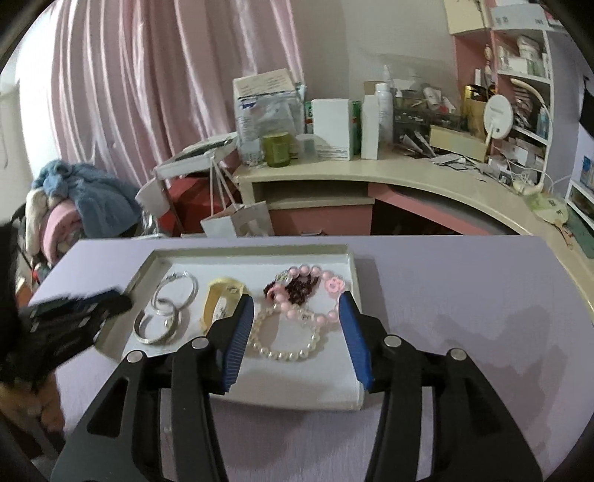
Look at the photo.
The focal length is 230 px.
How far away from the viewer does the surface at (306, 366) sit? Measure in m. Approximately 0.183 m
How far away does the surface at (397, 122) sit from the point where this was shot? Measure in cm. Approximately 69.8 cm
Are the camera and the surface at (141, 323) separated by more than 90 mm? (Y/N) Y
